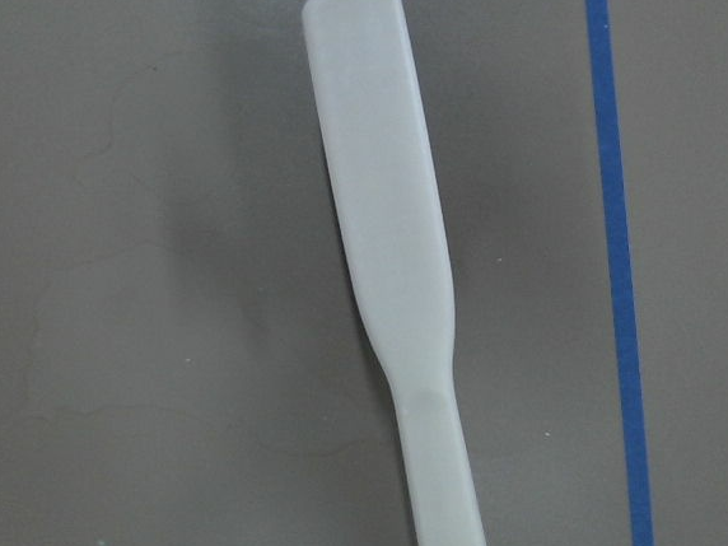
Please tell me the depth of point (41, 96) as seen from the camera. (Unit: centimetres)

27 centimetres

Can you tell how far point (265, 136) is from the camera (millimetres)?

273 millimetres

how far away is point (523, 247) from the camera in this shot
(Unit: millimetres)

275 millimetres

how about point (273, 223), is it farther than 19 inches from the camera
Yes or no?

no

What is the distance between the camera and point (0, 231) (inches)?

11 inches

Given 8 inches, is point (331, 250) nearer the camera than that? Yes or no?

no

